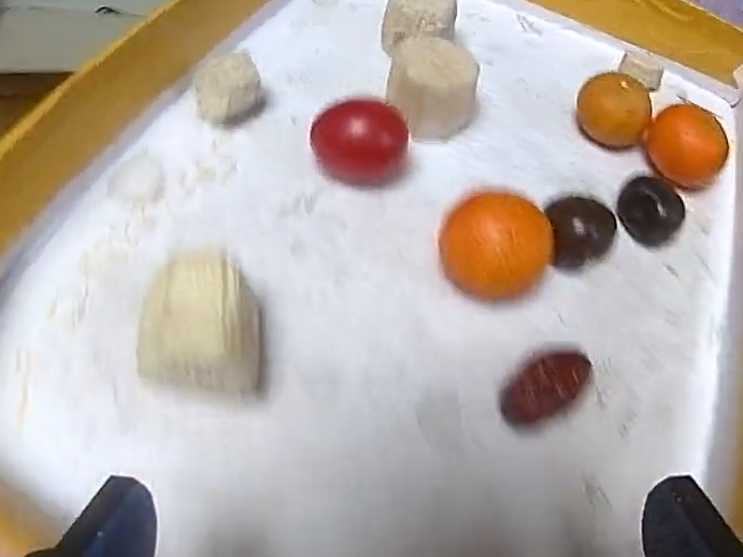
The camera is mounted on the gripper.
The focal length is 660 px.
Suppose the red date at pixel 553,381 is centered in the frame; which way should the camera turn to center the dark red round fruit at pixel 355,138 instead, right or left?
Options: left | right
left
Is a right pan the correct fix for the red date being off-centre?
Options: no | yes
yes
